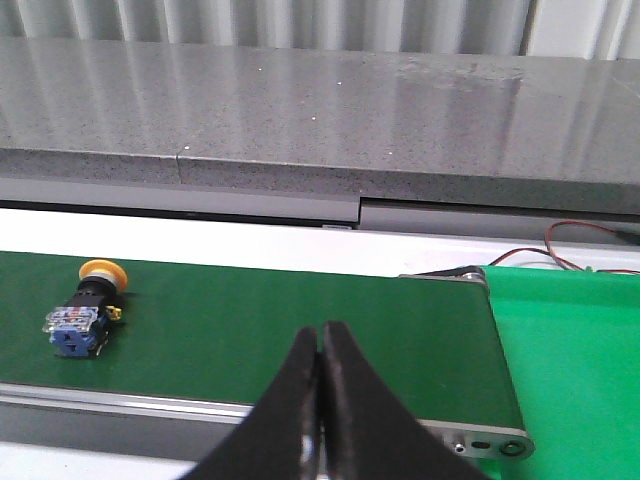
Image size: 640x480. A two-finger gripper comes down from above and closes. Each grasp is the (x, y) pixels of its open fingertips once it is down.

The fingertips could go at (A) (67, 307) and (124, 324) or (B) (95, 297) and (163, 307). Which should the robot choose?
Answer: A

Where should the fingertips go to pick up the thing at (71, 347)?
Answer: [[27, 334], [138, 327]]

